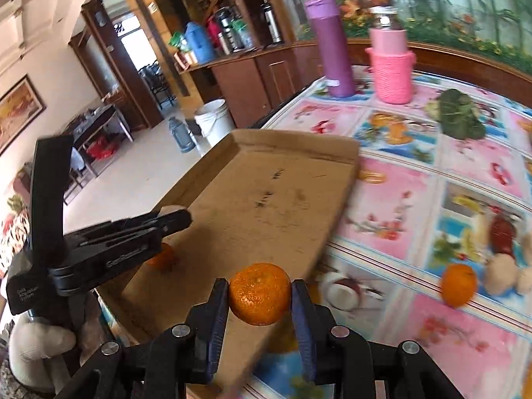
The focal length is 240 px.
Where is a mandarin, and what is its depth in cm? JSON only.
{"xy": [260, 294], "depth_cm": 10.7}
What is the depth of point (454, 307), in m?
0.135
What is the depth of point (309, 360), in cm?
7.1
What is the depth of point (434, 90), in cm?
33.6
